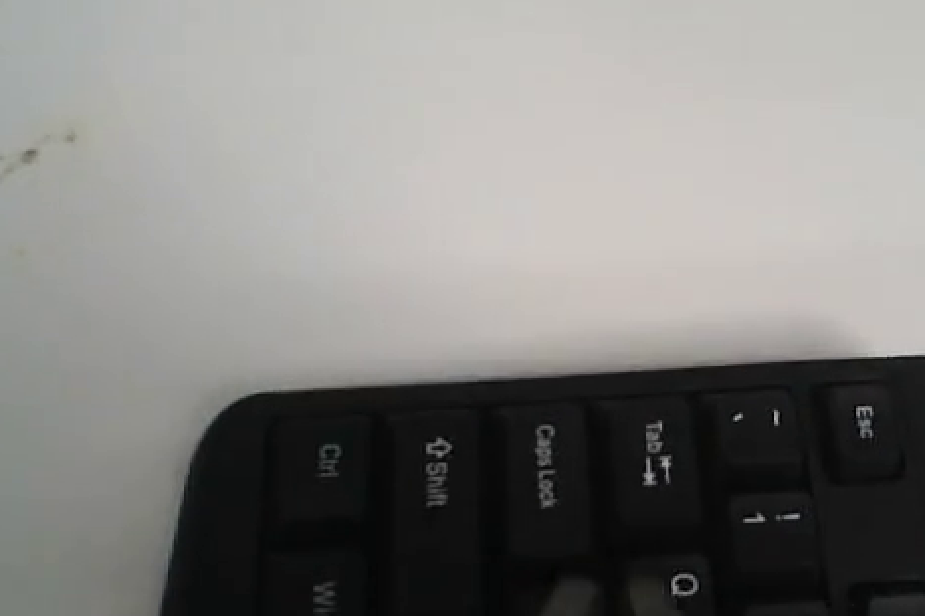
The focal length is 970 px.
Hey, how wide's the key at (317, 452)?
1.7 centimetres
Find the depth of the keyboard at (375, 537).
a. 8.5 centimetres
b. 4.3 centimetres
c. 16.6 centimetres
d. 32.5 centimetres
c
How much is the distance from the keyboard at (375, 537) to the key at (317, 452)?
1.9 centimetres
